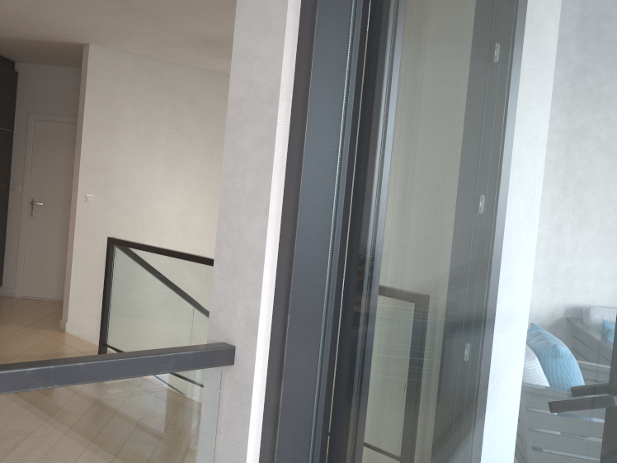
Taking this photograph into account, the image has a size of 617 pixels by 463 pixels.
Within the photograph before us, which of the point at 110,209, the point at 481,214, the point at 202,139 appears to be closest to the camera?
the point at 481,214

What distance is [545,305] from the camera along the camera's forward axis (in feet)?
4.90

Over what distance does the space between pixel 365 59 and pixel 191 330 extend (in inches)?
144

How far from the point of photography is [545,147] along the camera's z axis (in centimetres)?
150

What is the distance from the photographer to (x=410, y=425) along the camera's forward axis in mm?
1712

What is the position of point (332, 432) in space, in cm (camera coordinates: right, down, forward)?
(6, 51, 188)

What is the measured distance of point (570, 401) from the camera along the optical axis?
1.45 metres

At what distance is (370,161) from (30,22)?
5.01 metres

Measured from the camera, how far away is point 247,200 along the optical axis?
1.87 metres

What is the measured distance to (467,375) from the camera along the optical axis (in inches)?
63.5

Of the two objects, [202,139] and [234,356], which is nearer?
[234,356]

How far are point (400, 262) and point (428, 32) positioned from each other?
538mm

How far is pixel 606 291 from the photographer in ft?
4.63

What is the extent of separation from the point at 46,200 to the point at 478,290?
24.7 feet

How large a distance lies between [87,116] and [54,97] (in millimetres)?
1825

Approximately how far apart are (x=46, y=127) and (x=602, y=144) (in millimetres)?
7792

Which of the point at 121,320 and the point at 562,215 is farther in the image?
the point at 121,320

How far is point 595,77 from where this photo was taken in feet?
4.70

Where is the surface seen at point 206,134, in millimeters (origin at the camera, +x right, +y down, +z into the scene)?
(-1085, -1027, 7732)

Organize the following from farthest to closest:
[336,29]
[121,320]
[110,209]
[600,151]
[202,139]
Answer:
[202,139], [110,209], [121,320], [336,29], [600,151]

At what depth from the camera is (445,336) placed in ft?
5.43

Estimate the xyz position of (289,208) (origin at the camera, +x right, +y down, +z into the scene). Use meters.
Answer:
(-0.05, -0.06, 1.83)
